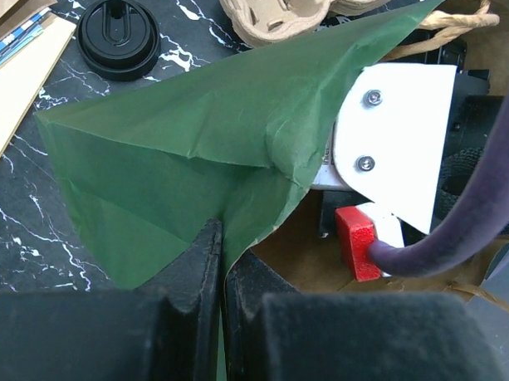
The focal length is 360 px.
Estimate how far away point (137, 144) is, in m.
0.155
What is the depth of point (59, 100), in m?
0.388
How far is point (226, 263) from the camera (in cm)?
10.0
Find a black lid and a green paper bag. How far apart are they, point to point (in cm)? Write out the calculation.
Black lid: at (118, 26), depth ≈ 37.9 cm
Green paper bag: at (181, 152), depth ≈ 13.5 cm
Gap in the image plane ≈ 18.5 cm
Depth gap = 37.9 - 13.5 = 24.4 cm
Distance = √(gap in the image plane² + depth gap²) = √(18.5² + 24.4²) = 30.6 cm
